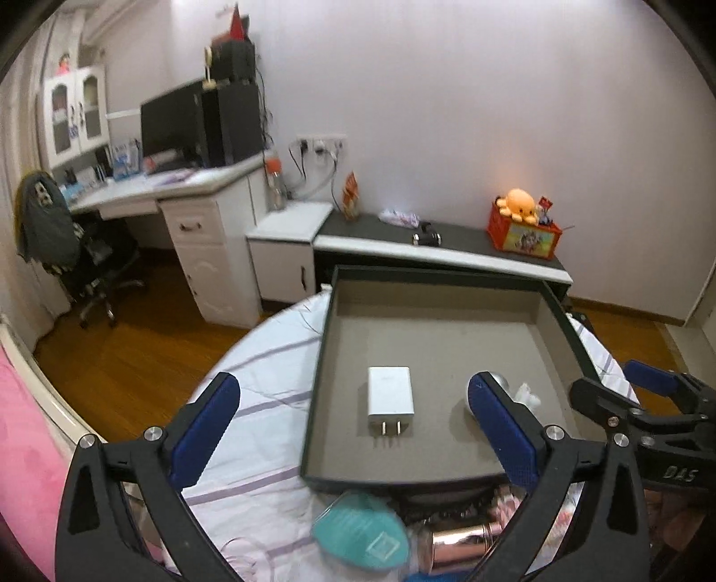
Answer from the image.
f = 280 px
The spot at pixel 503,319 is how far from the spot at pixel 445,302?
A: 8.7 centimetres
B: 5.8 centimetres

A

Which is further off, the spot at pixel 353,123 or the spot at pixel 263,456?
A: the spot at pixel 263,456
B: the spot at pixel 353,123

B

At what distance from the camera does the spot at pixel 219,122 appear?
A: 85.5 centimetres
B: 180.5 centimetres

A

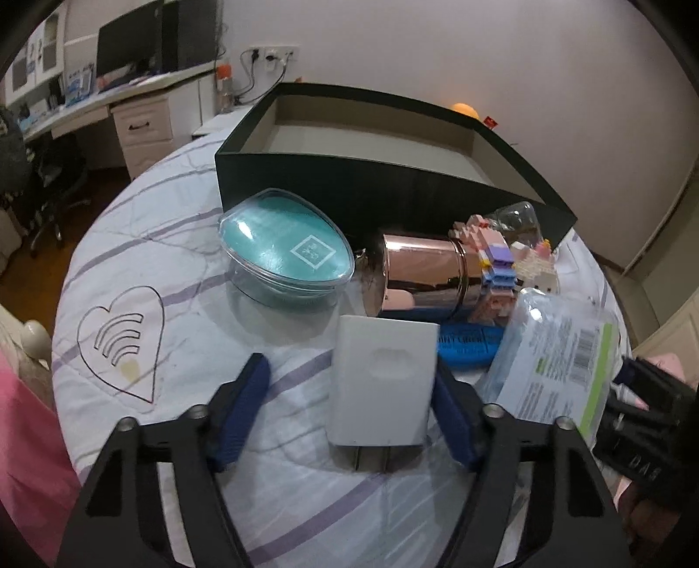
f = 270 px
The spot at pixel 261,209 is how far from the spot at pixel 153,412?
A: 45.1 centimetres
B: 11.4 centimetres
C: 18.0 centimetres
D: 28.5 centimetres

B

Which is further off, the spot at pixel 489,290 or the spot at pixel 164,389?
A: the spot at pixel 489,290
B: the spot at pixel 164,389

A

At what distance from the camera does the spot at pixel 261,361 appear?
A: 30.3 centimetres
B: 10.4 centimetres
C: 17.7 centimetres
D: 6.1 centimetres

B

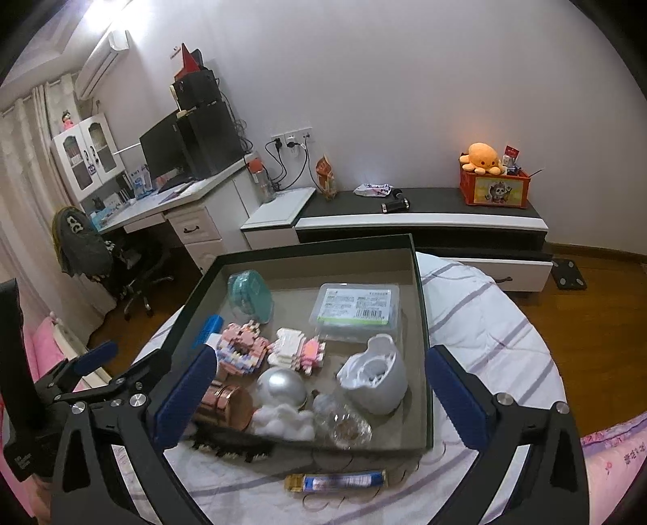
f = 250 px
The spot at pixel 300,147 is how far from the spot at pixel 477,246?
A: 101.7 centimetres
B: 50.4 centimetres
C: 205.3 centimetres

A

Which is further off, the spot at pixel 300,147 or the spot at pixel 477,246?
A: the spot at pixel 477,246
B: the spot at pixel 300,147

B

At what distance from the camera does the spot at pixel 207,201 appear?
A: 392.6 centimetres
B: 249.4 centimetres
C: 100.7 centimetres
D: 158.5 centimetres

C

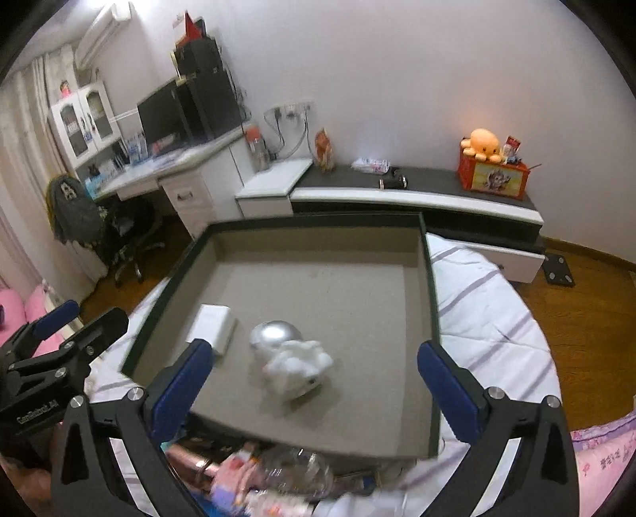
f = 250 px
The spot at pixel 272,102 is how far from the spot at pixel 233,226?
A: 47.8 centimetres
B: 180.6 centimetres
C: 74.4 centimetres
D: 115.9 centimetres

D

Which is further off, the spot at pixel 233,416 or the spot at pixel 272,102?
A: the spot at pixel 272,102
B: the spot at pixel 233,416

A

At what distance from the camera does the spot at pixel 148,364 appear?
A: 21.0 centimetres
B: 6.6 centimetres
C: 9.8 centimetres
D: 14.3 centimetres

A

